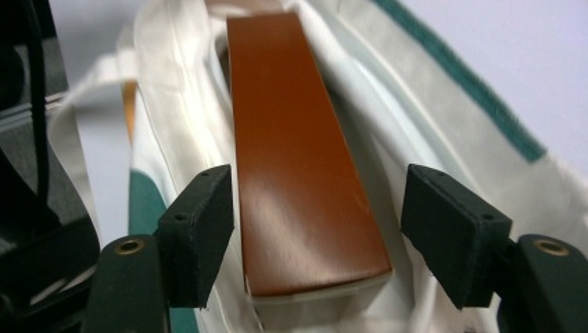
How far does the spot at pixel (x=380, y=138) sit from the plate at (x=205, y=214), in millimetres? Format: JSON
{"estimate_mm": null}
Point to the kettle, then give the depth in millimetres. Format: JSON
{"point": null, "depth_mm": null}
Where in the image can you see the box? Format: JSON
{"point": [291, 139]}
